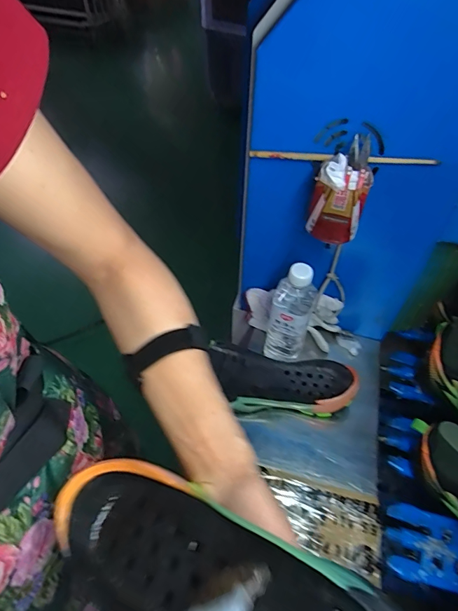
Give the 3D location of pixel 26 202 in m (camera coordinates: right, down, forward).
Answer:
(-0.135, -0.070, 0.274)

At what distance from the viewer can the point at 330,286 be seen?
646 millimetres

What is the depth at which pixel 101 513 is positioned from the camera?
0.295 metres

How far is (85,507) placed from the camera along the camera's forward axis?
0.977ft

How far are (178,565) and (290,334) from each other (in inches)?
15.33

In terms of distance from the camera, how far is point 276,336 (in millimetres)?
636

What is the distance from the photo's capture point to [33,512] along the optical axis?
30.1 cm

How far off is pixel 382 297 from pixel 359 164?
30.0 cm

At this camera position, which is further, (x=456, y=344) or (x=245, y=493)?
(x=456, y=344)

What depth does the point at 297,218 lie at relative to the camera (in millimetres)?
597

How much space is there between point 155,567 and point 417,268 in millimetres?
557

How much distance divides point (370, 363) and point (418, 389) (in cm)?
9.4

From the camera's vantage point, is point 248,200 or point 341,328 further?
point 341,328

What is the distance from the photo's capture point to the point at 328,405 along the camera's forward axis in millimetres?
590

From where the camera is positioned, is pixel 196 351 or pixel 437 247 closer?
pixel 196 351

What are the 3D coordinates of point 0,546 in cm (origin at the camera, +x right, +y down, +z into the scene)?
(-15.8, 16.8, 28.3)

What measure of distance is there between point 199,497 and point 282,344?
1.264ft

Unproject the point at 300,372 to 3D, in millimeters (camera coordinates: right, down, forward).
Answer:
(121, 111, 648)

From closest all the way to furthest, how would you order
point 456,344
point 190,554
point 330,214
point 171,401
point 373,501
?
point 190,554
point 171,401
point 330,214
point 373,501
point 456,344

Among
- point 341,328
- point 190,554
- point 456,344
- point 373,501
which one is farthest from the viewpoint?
point 341,328

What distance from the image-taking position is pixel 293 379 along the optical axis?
0.645 meters

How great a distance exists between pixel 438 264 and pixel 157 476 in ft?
1.753

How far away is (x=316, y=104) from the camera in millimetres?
666
